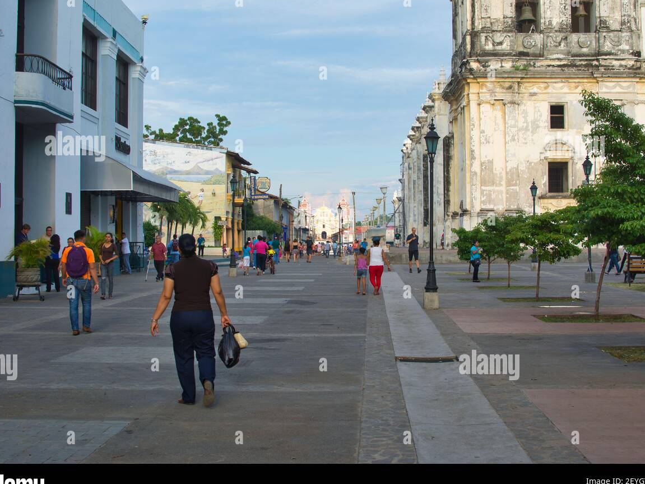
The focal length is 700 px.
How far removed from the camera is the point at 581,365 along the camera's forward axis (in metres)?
9.51

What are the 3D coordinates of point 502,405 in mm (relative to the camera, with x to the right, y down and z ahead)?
(1906, 1728, 7394)

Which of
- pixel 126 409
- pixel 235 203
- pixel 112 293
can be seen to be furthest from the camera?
pixel 235 203

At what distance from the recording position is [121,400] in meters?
7.66

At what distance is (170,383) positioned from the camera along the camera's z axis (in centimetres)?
854

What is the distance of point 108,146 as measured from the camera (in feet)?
95.0

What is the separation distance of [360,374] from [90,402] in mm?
3380

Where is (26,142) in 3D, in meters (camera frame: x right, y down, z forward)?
(-9.24, -3.11, 21.93)

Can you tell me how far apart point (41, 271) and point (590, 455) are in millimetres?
19140

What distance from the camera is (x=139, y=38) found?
33.3 meters

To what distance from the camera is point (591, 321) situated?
1403 centimetres

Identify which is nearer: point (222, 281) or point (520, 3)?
point (222, 281)

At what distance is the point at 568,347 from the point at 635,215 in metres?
2.47

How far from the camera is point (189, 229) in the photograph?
66595 mm

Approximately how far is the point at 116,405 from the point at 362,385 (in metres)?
2.86

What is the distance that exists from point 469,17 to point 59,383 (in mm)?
42915

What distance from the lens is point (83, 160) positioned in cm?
2603

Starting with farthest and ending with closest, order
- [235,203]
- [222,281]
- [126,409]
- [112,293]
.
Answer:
[235,203], [222,281], [112,293], [126,409]

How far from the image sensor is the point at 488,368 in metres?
9.42

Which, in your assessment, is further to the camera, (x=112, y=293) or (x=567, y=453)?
(x=112, y=293)

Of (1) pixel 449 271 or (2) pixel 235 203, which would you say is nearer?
(1) pixel 449 271

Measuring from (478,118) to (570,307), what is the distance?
32163mm

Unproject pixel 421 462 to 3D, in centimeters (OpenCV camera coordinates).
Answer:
(79, 174, 554)
